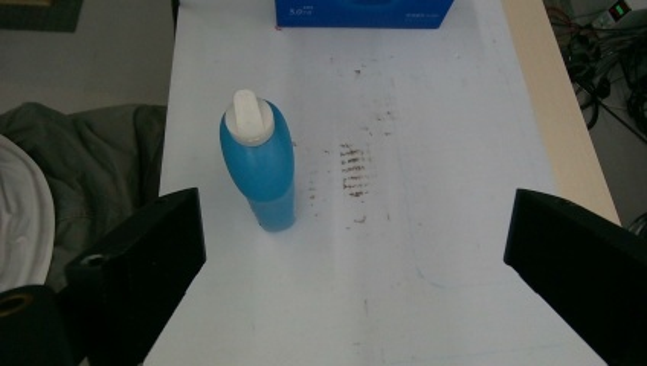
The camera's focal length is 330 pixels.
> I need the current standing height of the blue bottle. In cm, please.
19.6 centimetres
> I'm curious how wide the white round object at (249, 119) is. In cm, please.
3.3 centimetres
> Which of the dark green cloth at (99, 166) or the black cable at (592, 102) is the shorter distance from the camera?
The dark green cloth
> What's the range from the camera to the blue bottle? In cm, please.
23.1 centimetres
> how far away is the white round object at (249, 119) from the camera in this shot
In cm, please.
22.4 centimetres
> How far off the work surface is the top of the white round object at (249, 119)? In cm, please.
19.6 centimetres
